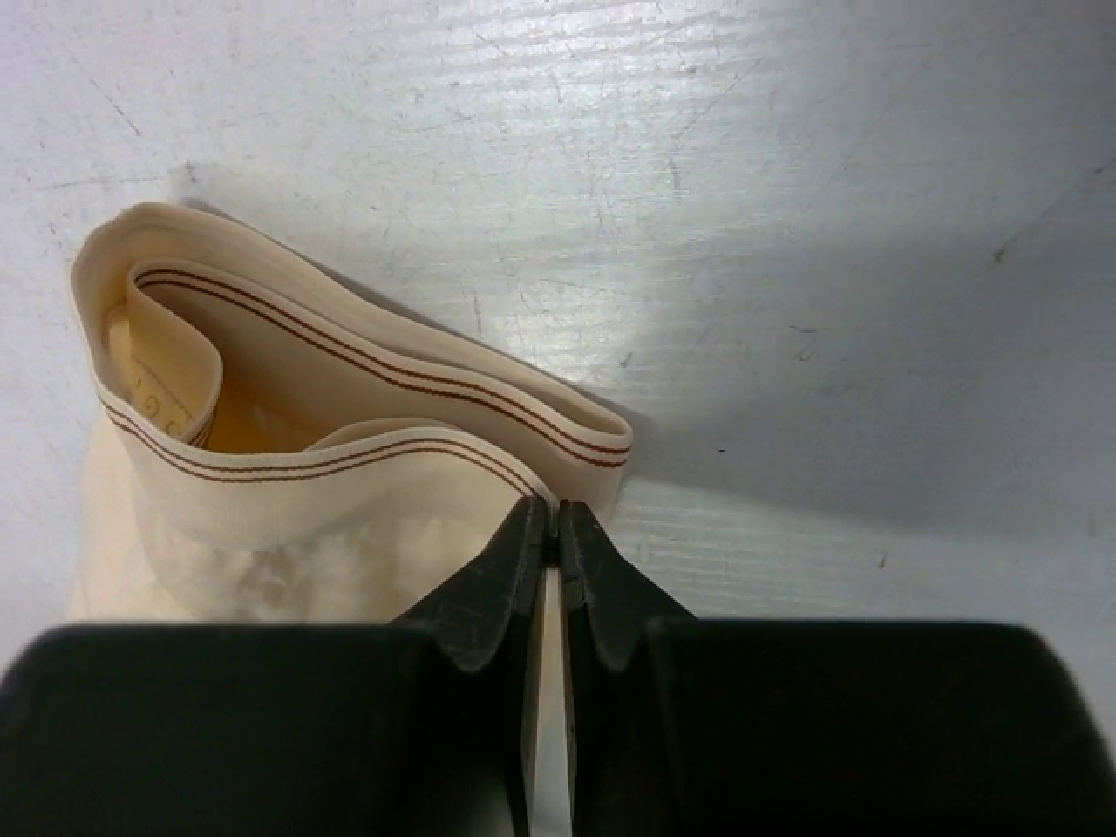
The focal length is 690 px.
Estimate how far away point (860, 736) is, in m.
0.03
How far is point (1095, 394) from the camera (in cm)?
12.1
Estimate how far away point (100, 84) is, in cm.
16.3
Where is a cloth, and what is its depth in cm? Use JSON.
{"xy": [307, 452], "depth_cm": 15.6}
